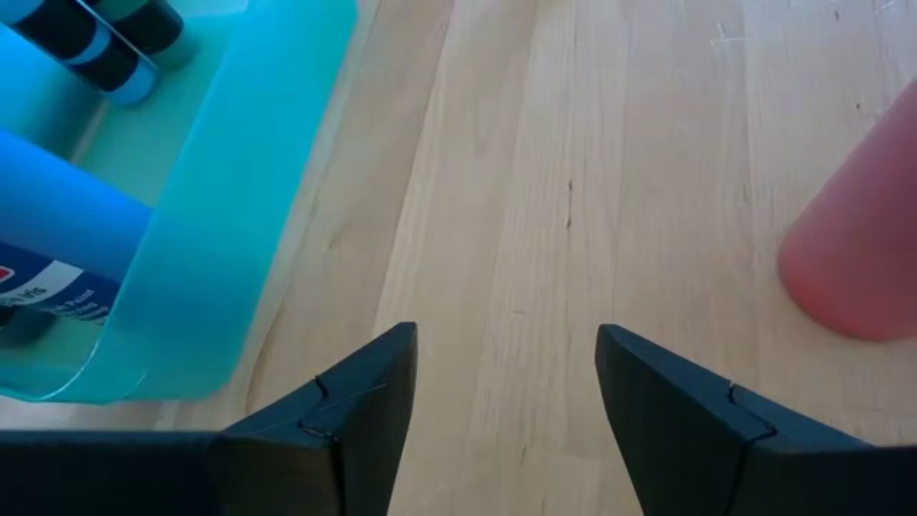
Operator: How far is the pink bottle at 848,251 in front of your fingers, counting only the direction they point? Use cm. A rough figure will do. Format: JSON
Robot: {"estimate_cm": 2}
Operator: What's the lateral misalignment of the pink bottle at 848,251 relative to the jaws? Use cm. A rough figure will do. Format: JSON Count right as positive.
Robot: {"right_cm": 9}
